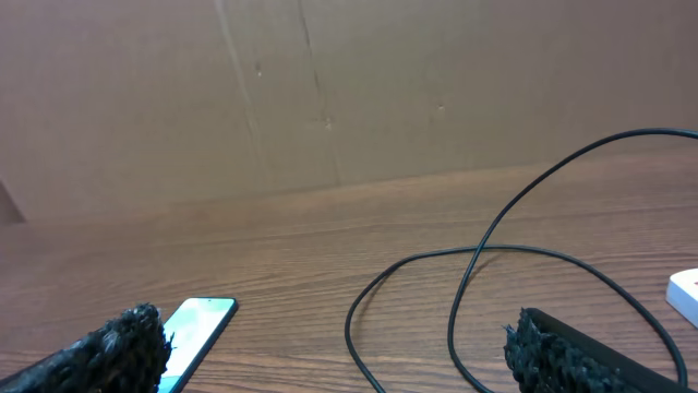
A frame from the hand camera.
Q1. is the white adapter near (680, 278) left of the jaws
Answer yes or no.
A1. no

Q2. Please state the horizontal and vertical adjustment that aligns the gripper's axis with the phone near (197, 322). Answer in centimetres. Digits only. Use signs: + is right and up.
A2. [-16.6, -22.0]

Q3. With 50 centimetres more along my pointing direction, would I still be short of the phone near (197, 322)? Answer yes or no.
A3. no

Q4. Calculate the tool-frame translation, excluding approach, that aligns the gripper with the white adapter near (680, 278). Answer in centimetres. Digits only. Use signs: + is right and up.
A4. [27.0, -10.9]

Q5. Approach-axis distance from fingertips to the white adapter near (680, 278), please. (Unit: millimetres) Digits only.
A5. 161

